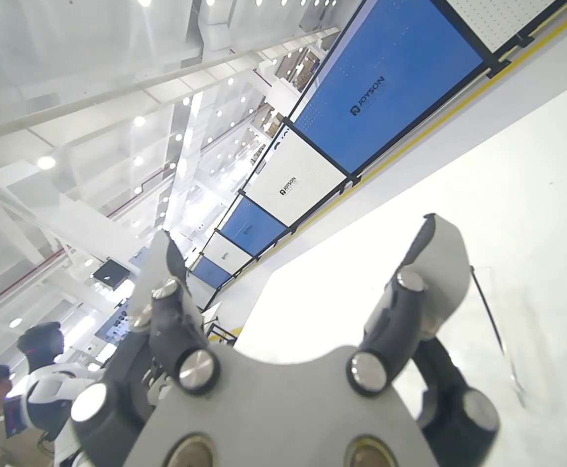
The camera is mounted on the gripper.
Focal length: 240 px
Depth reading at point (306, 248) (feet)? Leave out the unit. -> 8.5
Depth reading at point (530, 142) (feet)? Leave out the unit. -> 0.9
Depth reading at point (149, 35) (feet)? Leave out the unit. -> 11.4
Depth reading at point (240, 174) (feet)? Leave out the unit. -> 20.5
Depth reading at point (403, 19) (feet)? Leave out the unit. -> 4.9
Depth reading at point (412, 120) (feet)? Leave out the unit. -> 6.3
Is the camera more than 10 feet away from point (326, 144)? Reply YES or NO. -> NO
